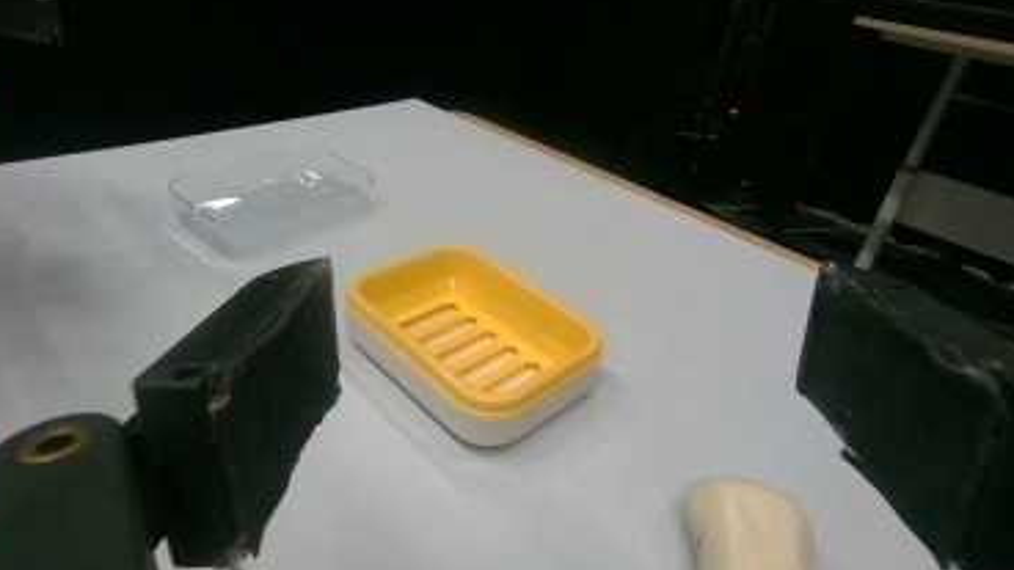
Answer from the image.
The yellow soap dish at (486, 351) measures 13.4 cm across.
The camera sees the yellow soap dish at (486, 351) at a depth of 33.3 cm.
